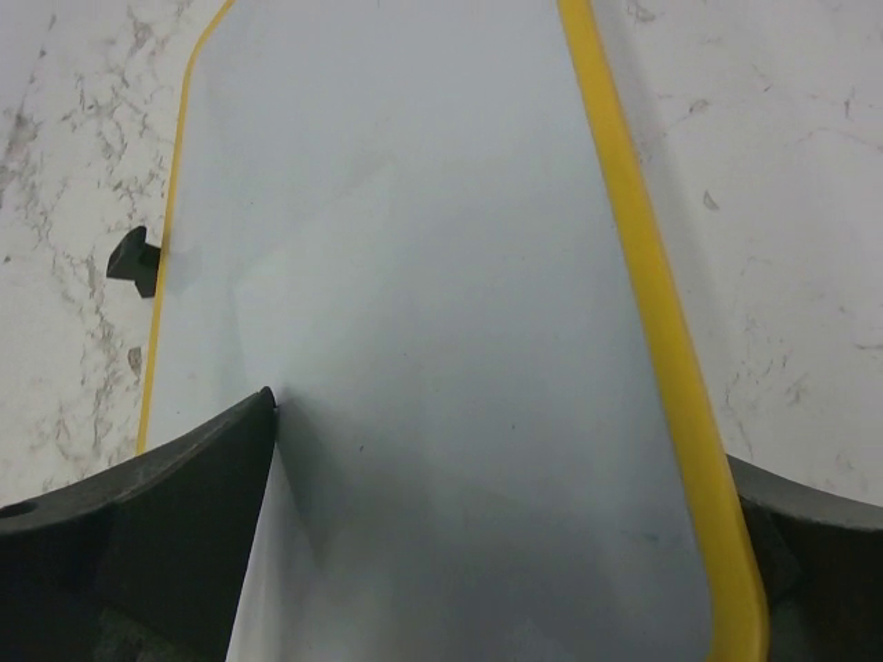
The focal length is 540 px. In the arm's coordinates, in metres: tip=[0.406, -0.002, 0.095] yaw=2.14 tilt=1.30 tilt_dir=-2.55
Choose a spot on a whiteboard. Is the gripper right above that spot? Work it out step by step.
Whiteboard: pixel (415, 276)
Spot straight below the gripper: (431, 407)
Error right in the picture ≈ -0.001 m
Error up in the picture ≈ 0.026 m
Picture right, in the arm's axes = (cos(yaw), sin(yaw)) = (cos(2.14), sin(2.14)) = (-0.539, 0.842)
Picture up, in the arm's axes = (-sin(yaw), cos(yaw)) = (-0.842, -0.539)
Move = error right * picture right + error up * picture up = -0.001 * (-0.539, 0.842) + 0.026 * (-0.842, -0.539) = (-0.021, -0.015) m
Target = tip + move = (0.406, -0.002) + (-0.021, -0.015) = (0.385, -0.017) m
Length of the move = sqrt((-0.021)^2 + (-0.015)^2) = 0.026 m
Lined up (within 0.02 m)? 0.026 >= 0.02, so no
